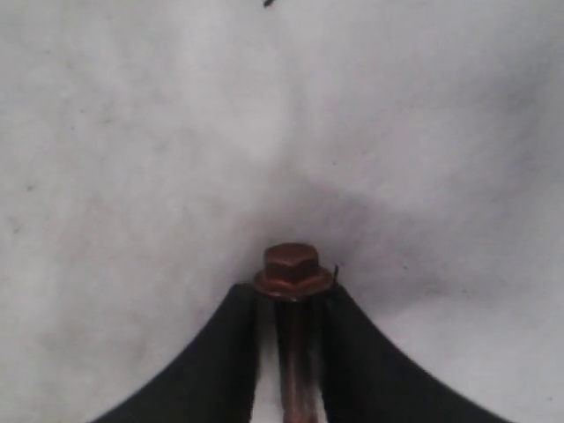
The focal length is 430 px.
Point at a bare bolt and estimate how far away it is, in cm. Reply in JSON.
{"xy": [291, 274], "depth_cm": 11.2}
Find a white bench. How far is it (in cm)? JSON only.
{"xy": [133, 132], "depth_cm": 11.9}
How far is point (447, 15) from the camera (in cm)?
12.4
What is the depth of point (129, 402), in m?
0.066
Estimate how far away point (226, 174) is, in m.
0.123
